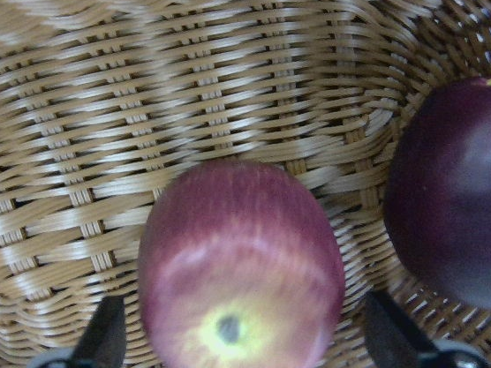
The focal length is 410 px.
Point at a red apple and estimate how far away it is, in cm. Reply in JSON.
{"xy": [241, 280], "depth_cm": 12.5}
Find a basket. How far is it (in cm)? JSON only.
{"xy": [148, 121], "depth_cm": 16.9}
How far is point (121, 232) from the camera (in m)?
0.183
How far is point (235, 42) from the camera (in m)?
0.166
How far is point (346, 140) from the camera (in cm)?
18.8
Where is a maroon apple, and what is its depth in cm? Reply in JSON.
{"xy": [449, 192], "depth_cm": 13.5}
